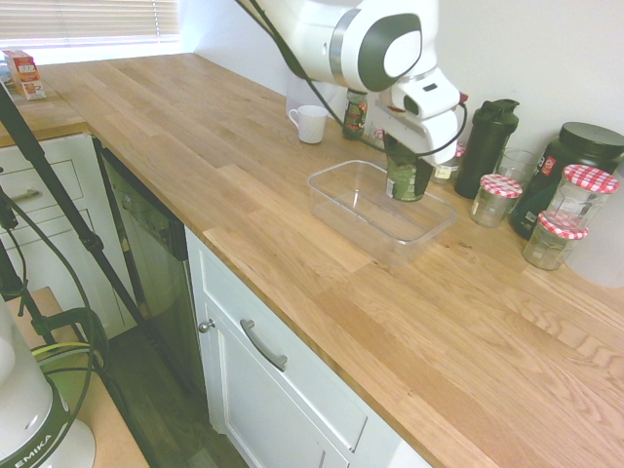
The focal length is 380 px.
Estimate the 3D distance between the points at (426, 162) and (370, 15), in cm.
25.3
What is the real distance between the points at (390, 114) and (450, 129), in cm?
12.3
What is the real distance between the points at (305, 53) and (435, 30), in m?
0.170
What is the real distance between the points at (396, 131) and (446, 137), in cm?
11.0
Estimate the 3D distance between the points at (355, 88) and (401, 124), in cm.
15.1
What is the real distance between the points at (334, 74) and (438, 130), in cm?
16.4
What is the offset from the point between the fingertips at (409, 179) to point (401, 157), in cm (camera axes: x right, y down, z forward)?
-1.3, -4.3, 0.8
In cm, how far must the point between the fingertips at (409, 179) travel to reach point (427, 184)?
4.9
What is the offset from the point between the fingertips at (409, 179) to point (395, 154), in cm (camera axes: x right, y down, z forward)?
-2.6, -4.6, -0.3
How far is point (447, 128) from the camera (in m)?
0.533
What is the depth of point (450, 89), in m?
0.524
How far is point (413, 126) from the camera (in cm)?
58.3
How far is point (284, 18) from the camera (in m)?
0.462
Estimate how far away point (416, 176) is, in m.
0.650
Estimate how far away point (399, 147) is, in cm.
69.6
